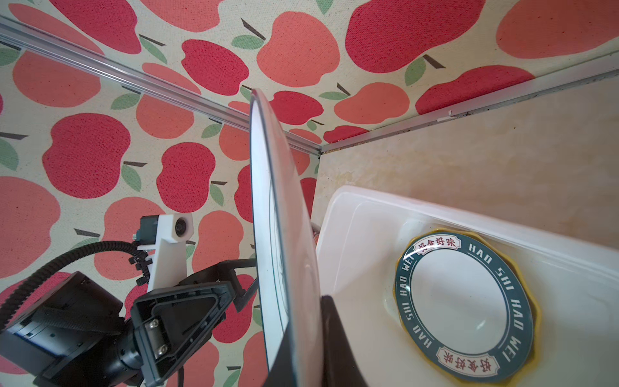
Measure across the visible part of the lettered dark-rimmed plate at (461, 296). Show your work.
Real span ≈ 17.0 cm
Opposite edges: (416, 344), (511, 270)
Span in the image = √((511 - 416)² + (344 - 270)²) = 120 px
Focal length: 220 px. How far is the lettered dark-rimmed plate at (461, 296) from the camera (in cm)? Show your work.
Depth = focal length × real span / span in the image = 220 × 17.0 / 120 = 31.2 cm
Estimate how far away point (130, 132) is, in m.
0.55
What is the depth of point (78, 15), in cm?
39.4
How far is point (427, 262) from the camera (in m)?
0.35
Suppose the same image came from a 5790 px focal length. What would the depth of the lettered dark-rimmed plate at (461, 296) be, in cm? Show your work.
Depth = focal length × real span / span in the image = 5790 × 17.0 / 120 = 820.2 cm
